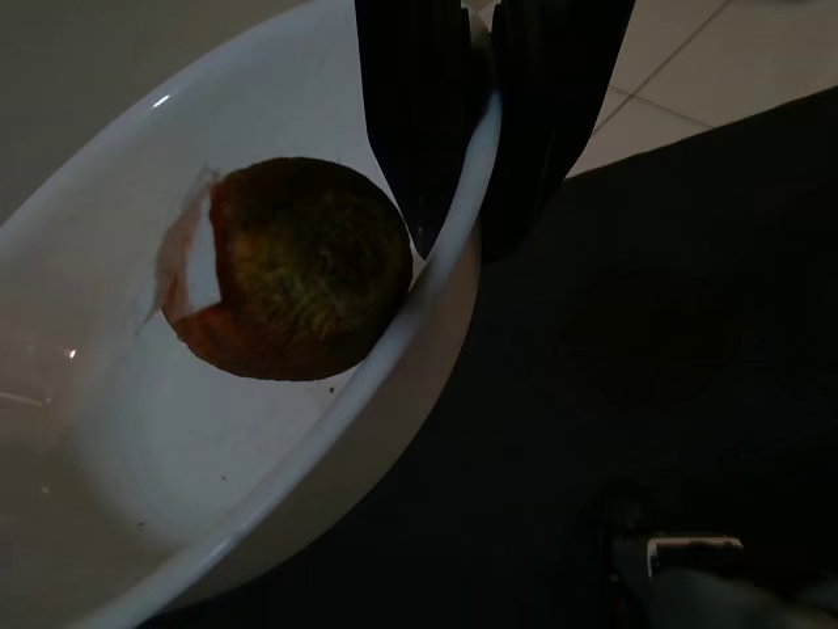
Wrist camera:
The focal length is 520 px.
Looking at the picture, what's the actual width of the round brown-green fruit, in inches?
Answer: 1.1 in.
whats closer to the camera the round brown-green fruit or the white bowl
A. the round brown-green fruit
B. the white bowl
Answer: A. the round brown-green fruit
